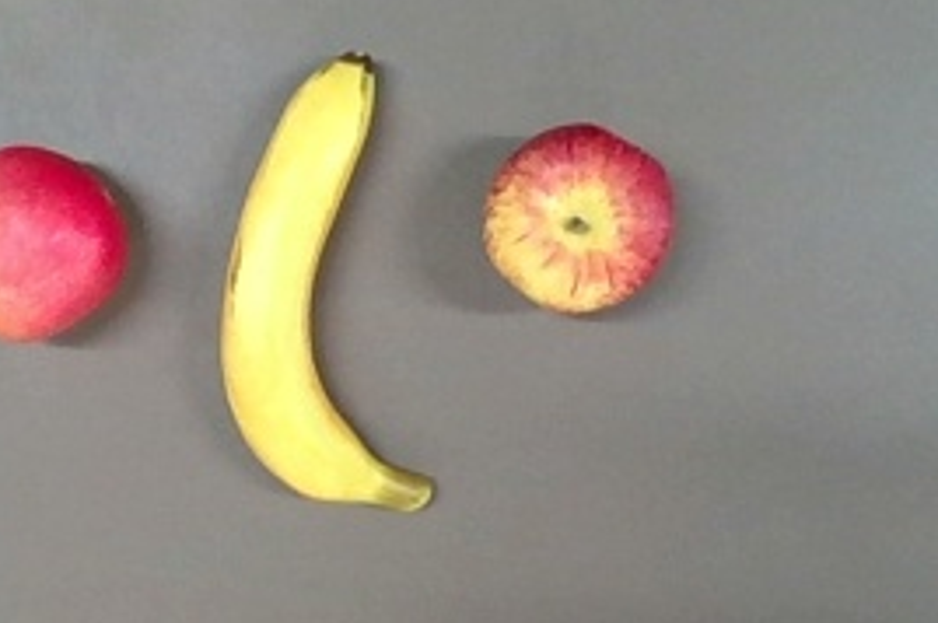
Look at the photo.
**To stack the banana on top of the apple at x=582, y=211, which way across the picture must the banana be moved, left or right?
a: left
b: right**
b: right

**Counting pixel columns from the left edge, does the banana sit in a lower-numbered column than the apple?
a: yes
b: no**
a: yes

